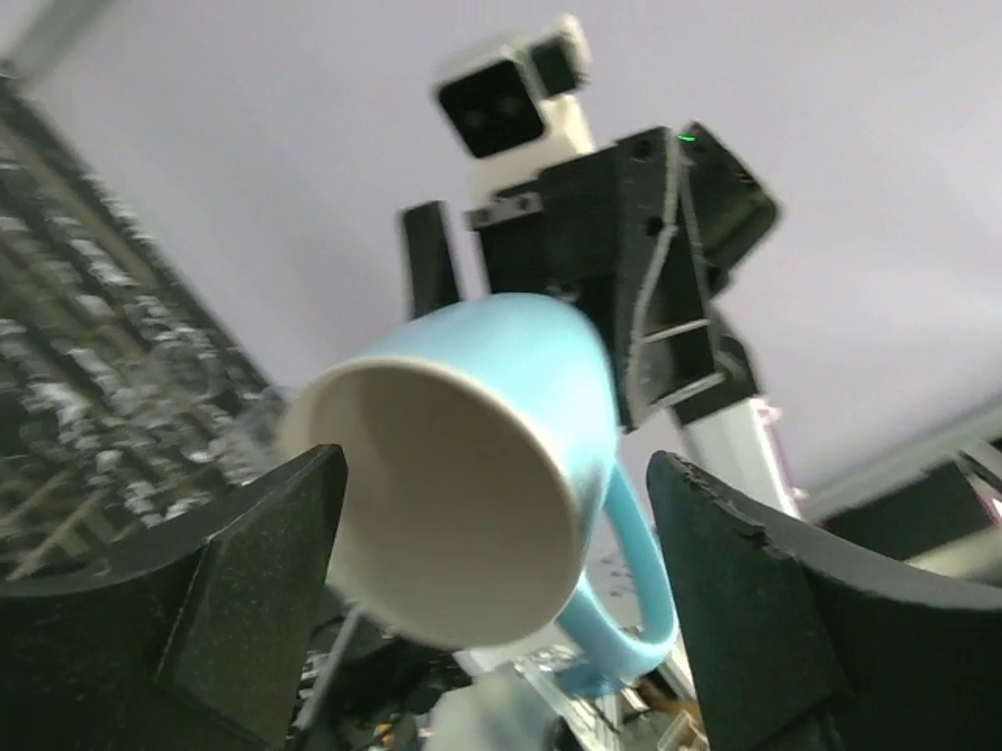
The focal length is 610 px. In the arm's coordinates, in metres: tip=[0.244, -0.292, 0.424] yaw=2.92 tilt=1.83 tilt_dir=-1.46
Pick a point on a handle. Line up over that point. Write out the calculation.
Handle: pixel (617, 657)
Going straight down, the gripper lands at: (495, 460)
Error right in the image: about 0.056 m
Error up in the image: about -0.017 m
Image right, in the arm's axes = (cos(yaw), sin(yaw)) = (cos(2.92), sin(2.92)) = (-0.976, 0.220)
Image up, in the arm's axes = (-sin(yaw), cos(yaw)) = (-0.220, -0.976)
Move = error right * image right + error up * image up = 0.056 * (-0.976, 0.220) + (-0.017) * (-0.220, -0.976) = (-0.051, 0.029) m
New position = tip + move = (0.244, -0.292) + (-0.051, 0.029) = (0.193, -0.263) m
Distance to move = sqrt((-0.051)^2 + 0.029^2) = 0.059 m
Lined up before the move (within 0.02 m)? 0.059 >= 0.02, so no
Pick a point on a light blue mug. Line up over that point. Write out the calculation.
Light blue mug: pixel (446, 564)
Going straight down, the gripper lands at: (495, 460)
Error right in the image: about 0.017 m, ignoring height (the point only appears left of the landing spot because of the viewpoint)
Error up in the image: about 0.000 m
Image right, in the arm's axes = (cos(yaw), sin(yaw)) = (cos(2.92), sin(2.92)) = (-0.976, 0.220)
Image up, in the arm's axes = (-sin(yaw), cos(yaw)) = (-0.220, -0.976)
Move = error right * image right + error up * image up = 0.017 * (-0.976, 0.220) + 0.000 * (-0.220, -0.976) = (-0.017, 0.004) m
New position = tip + move = (0.244, -0.292) + (-0.017, 0.004) = (0.227, -0.288) m
Distance to move = sqrt((-0.017)^2 + 0.004^2) = 0.017 m
Lined up before the move (within 0.02 m)? 0.017 < 0.02, so yes
